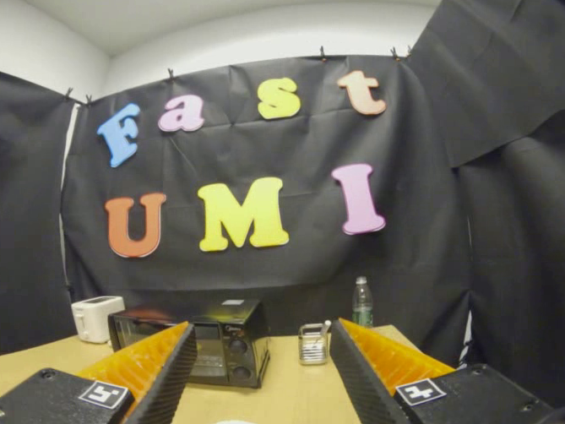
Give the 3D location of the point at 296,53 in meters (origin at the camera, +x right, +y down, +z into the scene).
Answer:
(0.105, -1.024, 1.311)

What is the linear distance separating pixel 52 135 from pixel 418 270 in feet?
6.226

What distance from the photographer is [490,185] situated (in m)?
0.714

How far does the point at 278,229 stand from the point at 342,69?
0.985 m

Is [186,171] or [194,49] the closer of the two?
[186,171]

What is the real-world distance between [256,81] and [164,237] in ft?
3.175

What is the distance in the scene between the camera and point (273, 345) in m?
0.754

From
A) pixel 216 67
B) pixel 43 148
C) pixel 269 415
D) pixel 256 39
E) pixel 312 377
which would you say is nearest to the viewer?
pixel 269 415

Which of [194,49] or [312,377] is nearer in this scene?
[312,377]

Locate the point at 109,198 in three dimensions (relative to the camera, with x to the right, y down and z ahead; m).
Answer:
(-0.825, -0.083, 1.118)

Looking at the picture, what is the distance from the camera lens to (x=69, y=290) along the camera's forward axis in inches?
39.46

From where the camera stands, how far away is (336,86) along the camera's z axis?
3.890ft

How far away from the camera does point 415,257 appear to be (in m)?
0.946

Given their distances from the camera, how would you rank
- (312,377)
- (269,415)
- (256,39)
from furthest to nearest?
(256,39), (312,377), (269,415)

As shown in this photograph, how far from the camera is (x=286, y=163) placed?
1.132m

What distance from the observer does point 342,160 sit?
3.571 ft

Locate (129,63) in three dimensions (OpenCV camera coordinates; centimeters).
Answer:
(-147.8, -171.8, 202.2)

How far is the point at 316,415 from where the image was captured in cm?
35.3

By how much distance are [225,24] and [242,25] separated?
194mm

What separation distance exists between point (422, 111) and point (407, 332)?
1064 millimetres

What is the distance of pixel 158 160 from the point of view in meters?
1.158

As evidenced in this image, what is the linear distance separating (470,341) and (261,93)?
1.582m

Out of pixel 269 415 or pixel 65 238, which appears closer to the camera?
pixel 269 415
